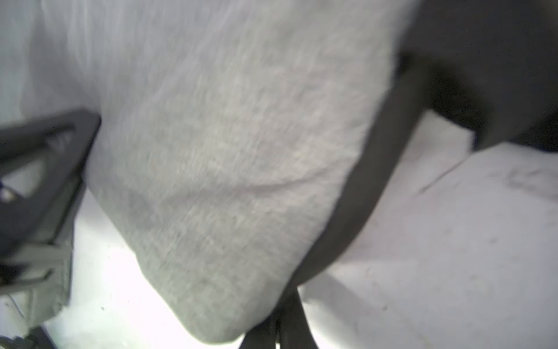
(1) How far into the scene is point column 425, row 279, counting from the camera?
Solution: approx. 8 cm
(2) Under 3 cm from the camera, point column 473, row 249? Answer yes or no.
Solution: no
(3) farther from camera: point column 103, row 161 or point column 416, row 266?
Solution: point column 103, row 161
